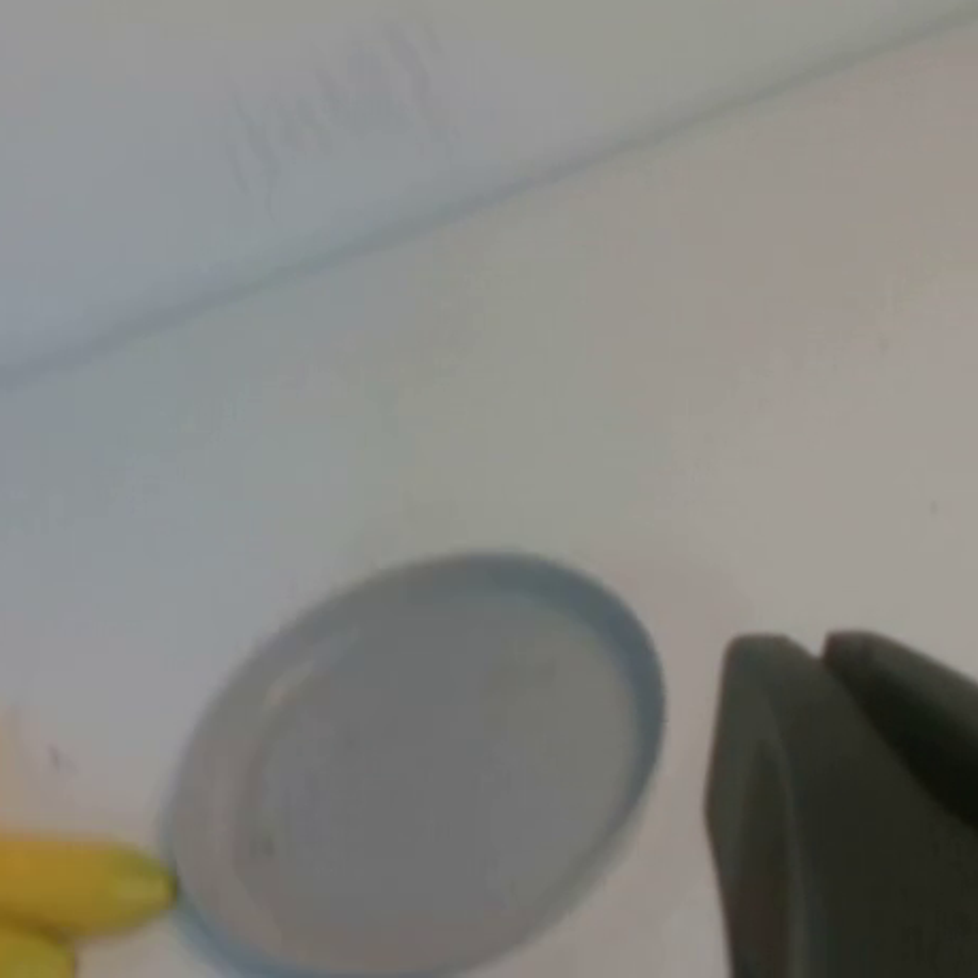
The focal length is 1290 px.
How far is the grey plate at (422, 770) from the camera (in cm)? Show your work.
Real size: about 19.9 cm
Edges: (183, 883), (656, 662)
Size in pixels = sqrt((656 - 183)^2 + (883 - 662)^2) = 522 px
Distance = focal length * real size / size in pixels = 1290 * 19.9 / 522 = 49.2 cm
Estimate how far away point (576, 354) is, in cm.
71.3
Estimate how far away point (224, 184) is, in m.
0.877
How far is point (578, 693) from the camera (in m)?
0.521
